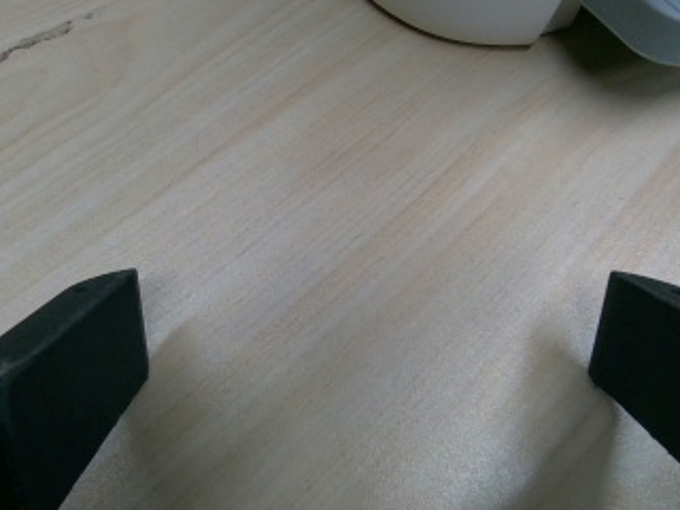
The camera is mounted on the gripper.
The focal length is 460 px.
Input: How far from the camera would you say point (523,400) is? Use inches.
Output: Approximately 3.8 in.
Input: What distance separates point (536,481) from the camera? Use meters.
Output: I'd estimate 0.089 m.
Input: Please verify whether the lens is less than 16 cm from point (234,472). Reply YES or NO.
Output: YES
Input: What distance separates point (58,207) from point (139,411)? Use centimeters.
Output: roughly 5.8 cm
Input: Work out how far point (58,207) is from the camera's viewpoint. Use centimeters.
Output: Somewhere near 11.4 cm.
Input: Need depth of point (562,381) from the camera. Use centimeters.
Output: Somewhere near 9.8 cm.
